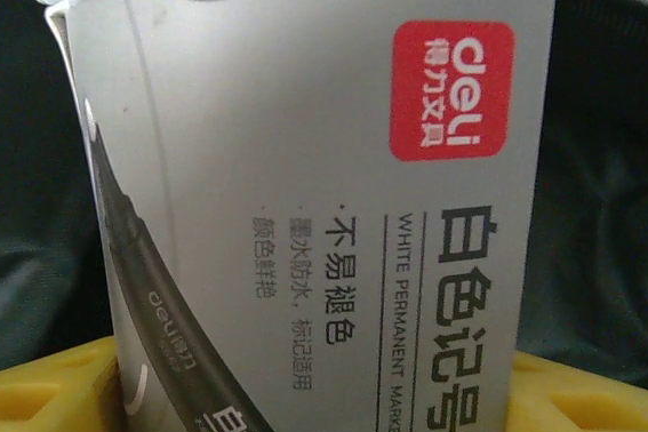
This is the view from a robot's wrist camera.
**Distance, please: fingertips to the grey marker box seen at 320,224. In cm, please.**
About 4.7 cm.

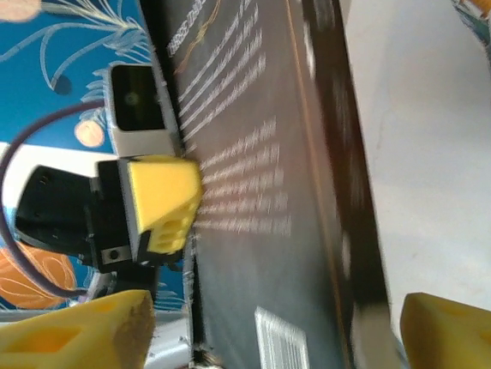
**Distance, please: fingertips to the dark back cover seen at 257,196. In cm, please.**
About 3.4 cm.

